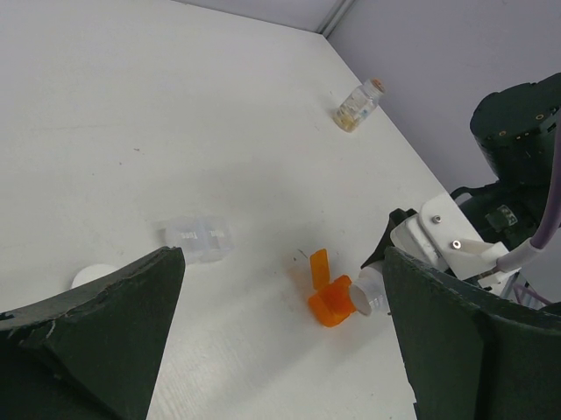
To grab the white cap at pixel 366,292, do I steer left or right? right
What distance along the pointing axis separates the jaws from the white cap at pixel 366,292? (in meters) 0.072
